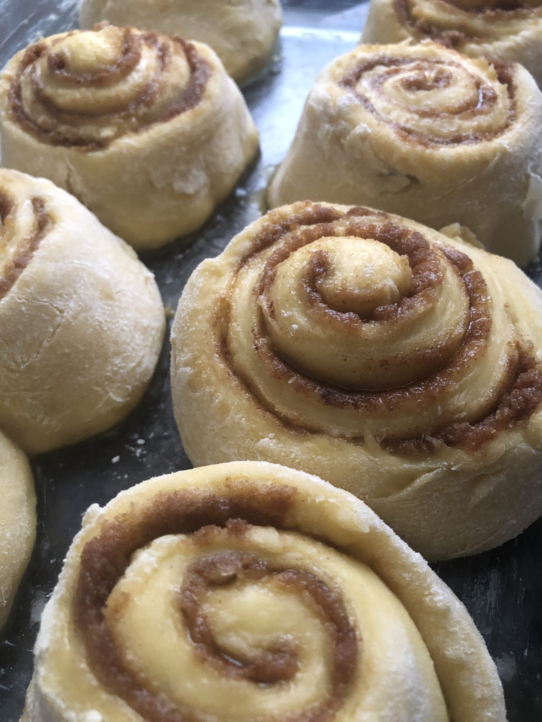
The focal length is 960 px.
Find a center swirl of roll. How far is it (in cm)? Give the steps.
Pixel: (363, 306)
Edge pixels: (259, 293), (469, 319)
Size in the image = √((469 - 259)² + (319 - 293)²) = 212 px
True size ≈ 4.2 cm
Depth = focal length · true size / size in the image = 960 · 4.2 / 212 = 19.0 cm
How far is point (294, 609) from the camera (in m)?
0.16
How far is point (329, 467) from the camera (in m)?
0.19
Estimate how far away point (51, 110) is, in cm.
23.9
